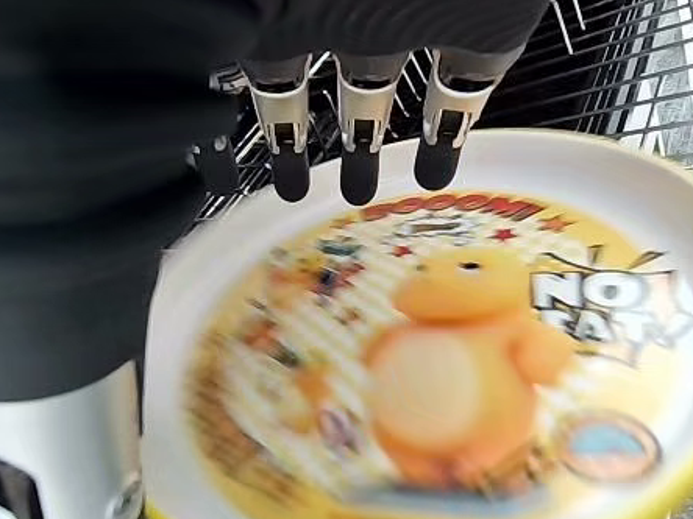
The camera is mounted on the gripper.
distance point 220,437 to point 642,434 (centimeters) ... 11
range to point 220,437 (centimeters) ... 14
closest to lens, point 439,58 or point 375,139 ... point 439,58
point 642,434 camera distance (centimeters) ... 12
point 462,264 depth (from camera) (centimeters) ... 19
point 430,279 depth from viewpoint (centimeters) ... 19
